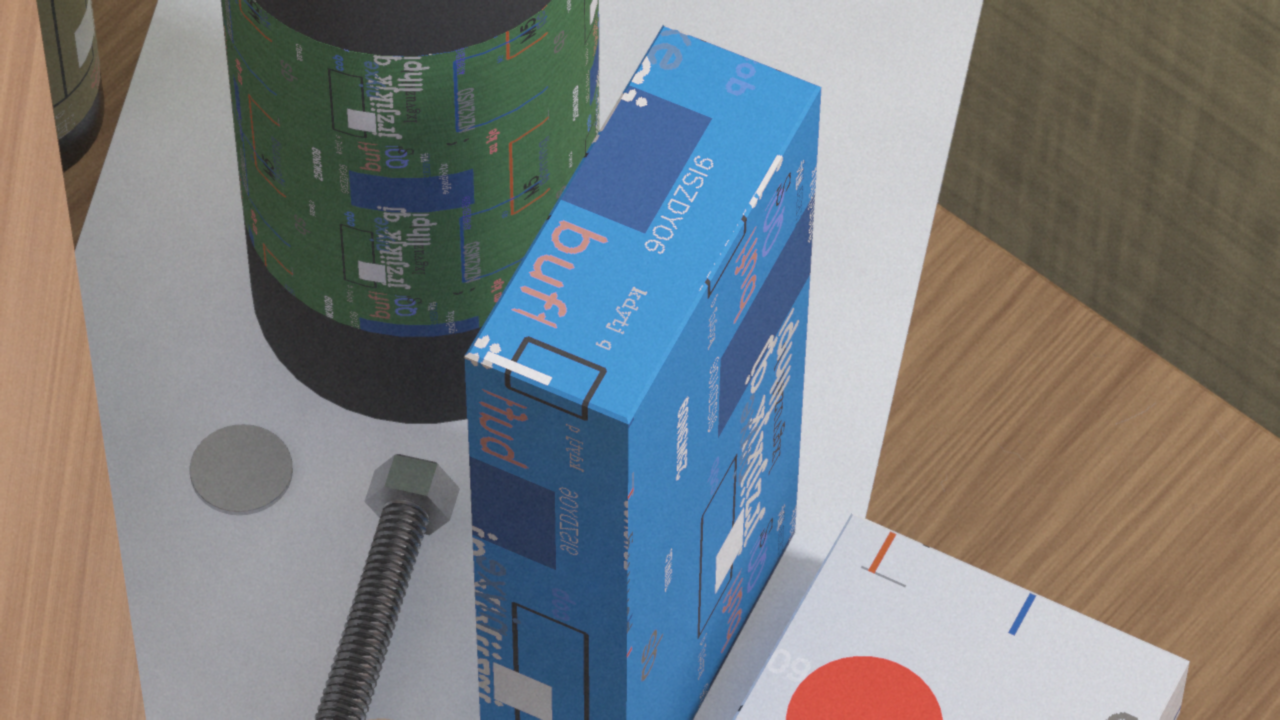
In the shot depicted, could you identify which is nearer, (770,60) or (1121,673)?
(1121,673)

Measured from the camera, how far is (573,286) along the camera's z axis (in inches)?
43.24

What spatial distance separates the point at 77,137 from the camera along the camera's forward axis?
1.339 meters

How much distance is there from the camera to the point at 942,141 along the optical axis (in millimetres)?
1349

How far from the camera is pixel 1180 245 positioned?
1692 millimetres

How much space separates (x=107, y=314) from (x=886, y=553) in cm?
21.2

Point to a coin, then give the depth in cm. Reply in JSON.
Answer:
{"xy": [241, 469], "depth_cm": 129.2}

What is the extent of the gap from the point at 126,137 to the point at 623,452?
0.975ft

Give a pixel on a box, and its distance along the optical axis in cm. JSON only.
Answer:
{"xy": [646, 397], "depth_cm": 108.6}

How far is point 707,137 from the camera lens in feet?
3.671

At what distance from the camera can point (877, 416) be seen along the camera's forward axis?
4.278ft

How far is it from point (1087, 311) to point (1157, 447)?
43 millimetres

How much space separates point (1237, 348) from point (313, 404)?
1.612 ft

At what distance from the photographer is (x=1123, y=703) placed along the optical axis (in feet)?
4.035

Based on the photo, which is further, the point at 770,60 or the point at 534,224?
the point at 770,60

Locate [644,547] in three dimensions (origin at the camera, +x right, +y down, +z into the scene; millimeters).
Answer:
(1, 41, 1138)

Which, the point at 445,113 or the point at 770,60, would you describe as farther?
the point at 770,60

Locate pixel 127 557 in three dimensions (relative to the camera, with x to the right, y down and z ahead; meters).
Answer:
(-0.125, 0.048, 1.281)

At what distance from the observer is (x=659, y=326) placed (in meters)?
1.093
